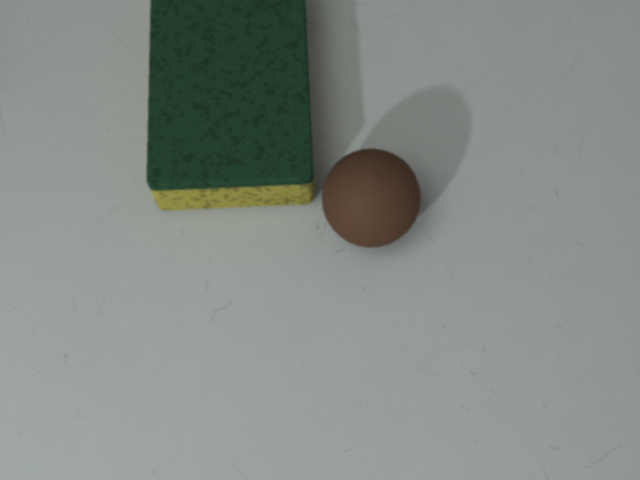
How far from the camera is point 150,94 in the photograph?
38.1 cm

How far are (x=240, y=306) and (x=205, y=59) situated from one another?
0.104 m

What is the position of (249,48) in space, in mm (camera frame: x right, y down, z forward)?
(-30, -80, 389)

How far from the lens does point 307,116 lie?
0.377m

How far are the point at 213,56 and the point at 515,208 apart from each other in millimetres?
142

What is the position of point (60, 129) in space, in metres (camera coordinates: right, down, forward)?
(-0.114, -0.048, 0.406)

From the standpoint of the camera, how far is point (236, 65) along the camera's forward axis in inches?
15.18

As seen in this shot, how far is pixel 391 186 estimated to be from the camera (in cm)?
35.4

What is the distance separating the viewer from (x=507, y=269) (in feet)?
1.255

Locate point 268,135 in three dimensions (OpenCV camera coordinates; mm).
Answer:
(-21, -42, 374)

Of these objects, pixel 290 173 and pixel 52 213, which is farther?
pixel 52 213

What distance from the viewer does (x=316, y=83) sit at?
41.4cm

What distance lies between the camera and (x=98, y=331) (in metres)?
0.374

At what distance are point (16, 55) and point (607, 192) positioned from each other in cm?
26.8

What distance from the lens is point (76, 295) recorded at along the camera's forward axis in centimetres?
37.9

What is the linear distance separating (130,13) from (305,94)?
0.104 meters

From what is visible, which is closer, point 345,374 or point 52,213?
point 345,374

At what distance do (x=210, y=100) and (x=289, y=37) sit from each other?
0.044 metres

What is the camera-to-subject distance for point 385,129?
406 mm

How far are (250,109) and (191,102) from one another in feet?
0.080

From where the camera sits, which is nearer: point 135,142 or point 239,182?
point 239,182
